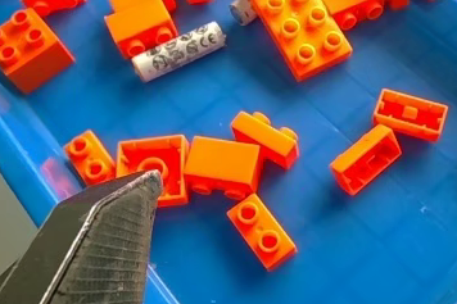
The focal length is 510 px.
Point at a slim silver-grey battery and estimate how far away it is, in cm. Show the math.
Pixel: (203, 40)
Edges: (135, 71), (221, 31)
Size in the image = sqrt((221 - 135)**2 + (71 - 31)**2) = 95 px
True size ~ 4.6 cm
Distance from the camera = focal length * true size / size in the image = 510 * 4.6 / 95 = 24.7 cm
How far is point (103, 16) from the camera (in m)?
0.269
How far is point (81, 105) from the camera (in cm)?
24.6
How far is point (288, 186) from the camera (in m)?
0.219
